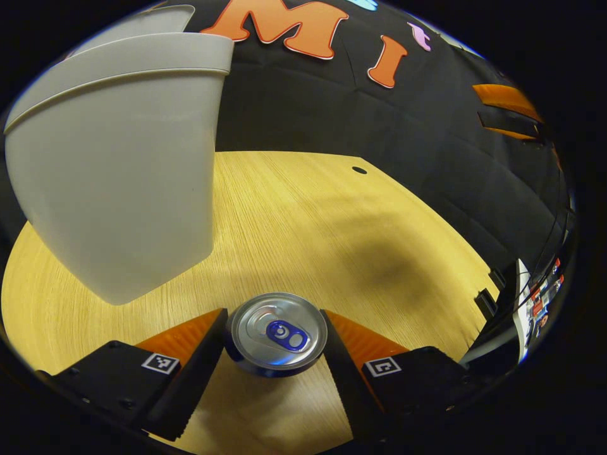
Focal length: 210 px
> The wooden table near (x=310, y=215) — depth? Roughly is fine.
391 mm.
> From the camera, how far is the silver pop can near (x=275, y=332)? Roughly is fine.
110 mm.
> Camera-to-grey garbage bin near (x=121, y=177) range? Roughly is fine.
105 mm.
